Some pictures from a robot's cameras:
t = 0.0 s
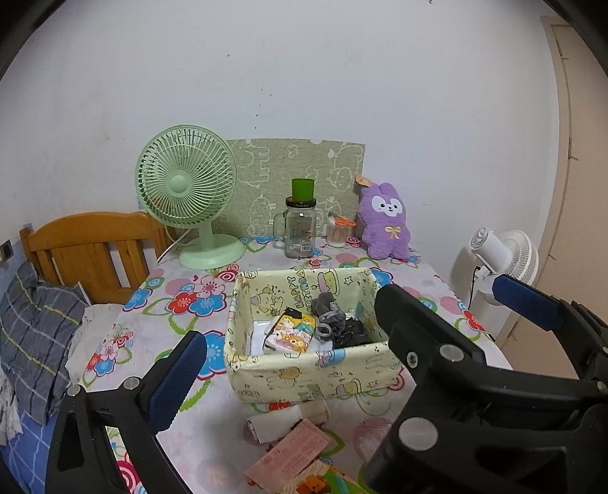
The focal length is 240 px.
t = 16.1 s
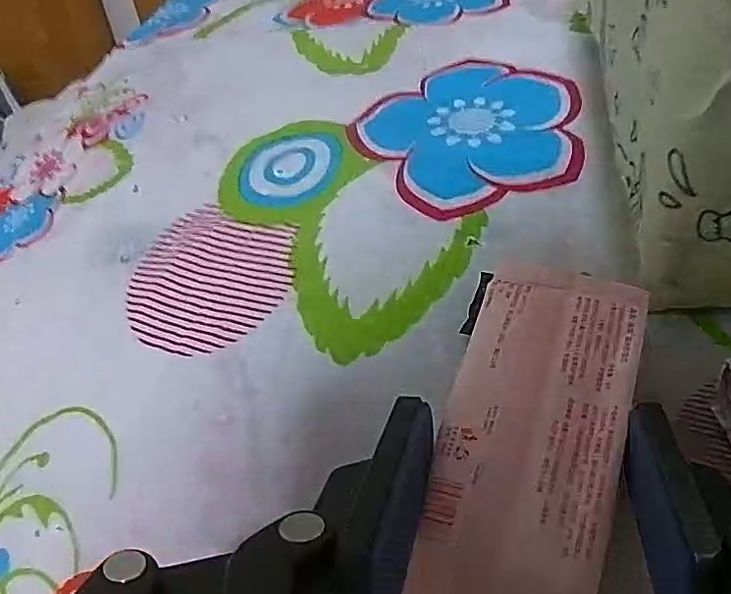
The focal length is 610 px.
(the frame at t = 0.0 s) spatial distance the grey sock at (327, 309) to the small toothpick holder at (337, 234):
34.3 centimeters
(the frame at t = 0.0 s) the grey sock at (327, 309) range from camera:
31.3 centimeters
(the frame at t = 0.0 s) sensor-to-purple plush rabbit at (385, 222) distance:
58.1 centimeters
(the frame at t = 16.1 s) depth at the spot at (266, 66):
26.1 centimeters
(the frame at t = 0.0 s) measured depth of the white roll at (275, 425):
20.2 centimeters
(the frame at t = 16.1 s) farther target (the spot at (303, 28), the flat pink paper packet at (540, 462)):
The spot at (303, 28)
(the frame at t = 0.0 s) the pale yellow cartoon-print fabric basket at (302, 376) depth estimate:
20.9 centimeters
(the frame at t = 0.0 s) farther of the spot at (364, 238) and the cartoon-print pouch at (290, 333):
The spot at (364, 238)
